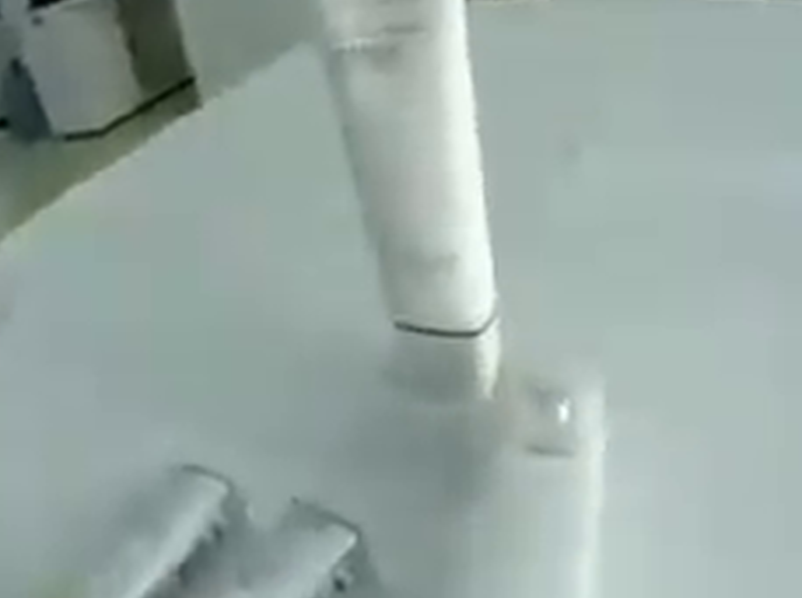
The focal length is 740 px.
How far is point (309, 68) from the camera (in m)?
0.799
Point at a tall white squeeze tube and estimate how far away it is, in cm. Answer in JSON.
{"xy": [404, 124], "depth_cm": 23.8}
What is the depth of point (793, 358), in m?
0.285
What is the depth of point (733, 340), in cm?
30.0
